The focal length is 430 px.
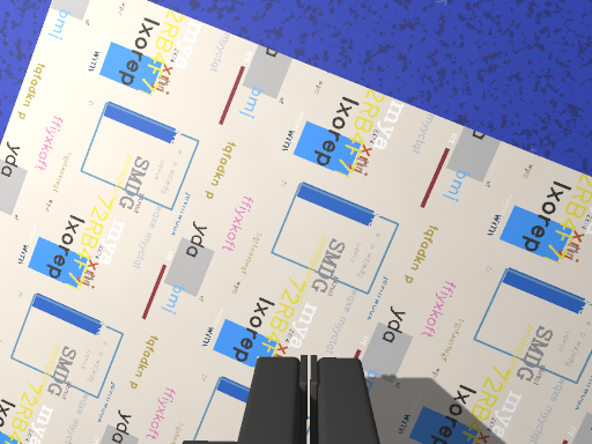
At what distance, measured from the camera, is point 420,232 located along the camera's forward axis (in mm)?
173

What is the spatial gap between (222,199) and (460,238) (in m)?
0.10

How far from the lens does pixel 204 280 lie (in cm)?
18.1

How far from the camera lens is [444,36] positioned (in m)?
0.17

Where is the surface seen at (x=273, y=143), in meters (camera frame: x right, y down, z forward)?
(-0.009, -0.032, 0.176)

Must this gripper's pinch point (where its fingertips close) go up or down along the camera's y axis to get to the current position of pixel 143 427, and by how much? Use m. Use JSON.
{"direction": "down", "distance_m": 0.037}

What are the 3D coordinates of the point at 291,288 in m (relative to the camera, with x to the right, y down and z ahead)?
(-0.002, 0.028, 0.178)

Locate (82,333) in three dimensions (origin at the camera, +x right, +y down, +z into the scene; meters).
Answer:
(-0.094, 0.049, 0.187)

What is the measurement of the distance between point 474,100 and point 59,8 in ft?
0.58

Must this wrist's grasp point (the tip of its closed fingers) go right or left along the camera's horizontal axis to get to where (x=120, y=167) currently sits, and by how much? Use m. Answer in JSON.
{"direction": "left", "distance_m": 0.079}

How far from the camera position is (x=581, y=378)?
0.17 metres

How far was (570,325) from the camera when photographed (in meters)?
0.17

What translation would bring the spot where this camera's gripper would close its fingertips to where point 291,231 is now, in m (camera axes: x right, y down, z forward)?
(-0.006, -0.049, 0.040)

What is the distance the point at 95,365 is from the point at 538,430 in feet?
0.62

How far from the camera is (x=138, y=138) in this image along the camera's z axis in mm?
181

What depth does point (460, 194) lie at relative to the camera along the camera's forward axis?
171mm

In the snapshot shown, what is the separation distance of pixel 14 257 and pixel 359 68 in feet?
0.56

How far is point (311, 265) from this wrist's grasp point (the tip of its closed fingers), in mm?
53

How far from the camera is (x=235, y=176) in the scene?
17.8 centimetres

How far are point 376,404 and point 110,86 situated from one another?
174 millimetres

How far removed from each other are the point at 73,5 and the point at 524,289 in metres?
0.22

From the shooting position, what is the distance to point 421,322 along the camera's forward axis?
0.17 metres
